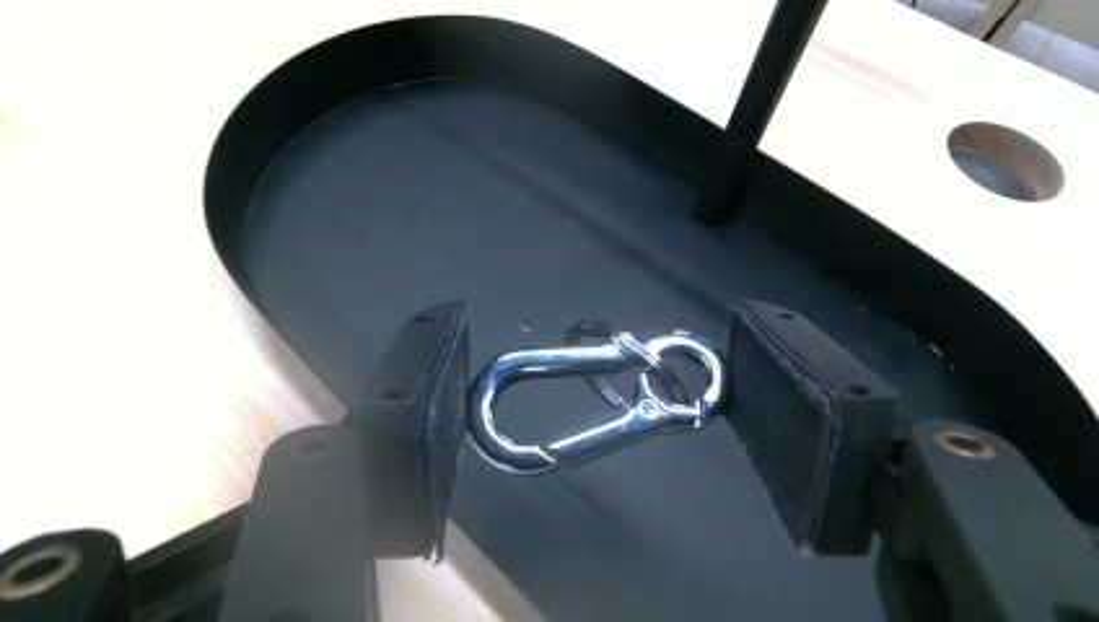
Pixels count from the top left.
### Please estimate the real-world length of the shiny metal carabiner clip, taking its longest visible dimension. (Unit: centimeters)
4.4

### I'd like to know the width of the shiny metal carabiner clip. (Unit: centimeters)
1.7

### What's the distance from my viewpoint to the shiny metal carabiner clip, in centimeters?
8.9

